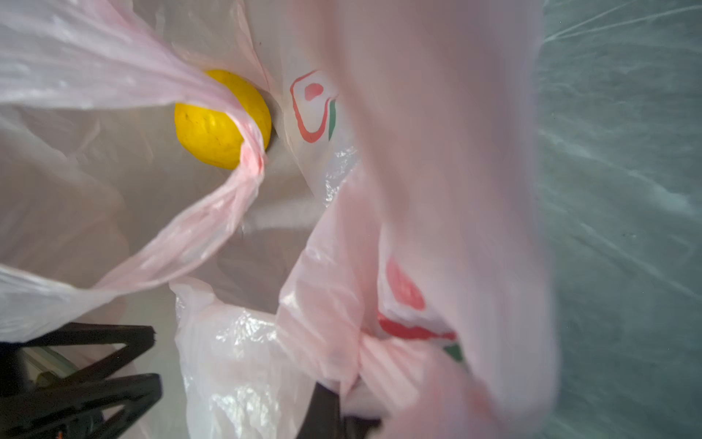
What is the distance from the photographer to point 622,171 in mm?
123

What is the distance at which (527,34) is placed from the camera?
0.505 feet

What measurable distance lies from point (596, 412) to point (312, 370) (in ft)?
0.450

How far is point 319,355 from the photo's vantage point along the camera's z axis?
0.257 feet

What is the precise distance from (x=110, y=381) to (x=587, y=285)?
237mm

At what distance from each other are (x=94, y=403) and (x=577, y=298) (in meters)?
0.235

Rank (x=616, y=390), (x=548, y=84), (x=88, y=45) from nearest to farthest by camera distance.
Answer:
(x=88, y=45) < (x=616, y=390) < (x=548, y=84)

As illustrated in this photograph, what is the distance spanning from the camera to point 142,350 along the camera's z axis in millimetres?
153

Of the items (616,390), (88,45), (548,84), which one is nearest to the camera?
(88,45)

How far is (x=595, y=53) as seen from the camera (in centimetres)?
13.7

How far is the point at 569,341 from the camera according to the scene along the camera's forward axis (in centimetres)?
12.1

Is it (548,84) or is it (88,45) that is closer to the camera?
(88,45)

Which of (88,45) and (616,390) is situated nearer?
(88,45)

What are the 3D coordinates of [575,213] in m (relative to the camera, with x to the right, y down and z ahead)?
(0.122, 0.000, 0.129)

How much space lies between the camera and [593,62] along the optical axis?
0.449 feet

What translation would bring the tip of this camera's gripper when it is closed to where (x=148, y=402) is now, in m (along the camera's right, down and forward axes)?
(-0.101, 0.042, 0.034)

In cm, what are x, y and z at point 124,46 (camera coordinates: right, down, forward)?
(-5.9, -4.2, 6.6)

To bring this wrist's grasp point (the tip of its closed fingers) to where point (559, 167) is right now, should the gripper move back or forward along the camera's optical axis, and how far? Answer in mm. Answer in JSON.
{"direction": "forward", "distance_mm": 41}

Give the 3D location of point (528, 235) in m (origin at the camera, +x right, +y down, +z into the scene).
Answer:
(0.102, 0.012, 0.134)

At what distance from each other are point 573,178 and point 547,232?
0.099 feet

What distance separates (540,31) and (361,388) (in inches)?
8.21

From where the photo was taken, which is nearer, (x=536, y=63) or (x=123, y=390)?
(x=123, y=390)

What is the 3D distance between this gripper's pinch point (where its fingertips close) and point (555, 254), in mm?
123

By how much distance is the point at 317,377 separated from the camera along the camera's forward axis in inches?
2.95

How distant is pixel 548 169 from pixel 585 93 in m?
0.043

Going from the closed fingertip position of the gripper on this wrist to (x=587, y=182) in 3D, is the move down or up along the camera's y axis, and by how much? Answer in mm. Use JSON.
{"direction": "up", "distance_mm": 66}

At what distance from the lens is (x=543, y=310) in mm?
124
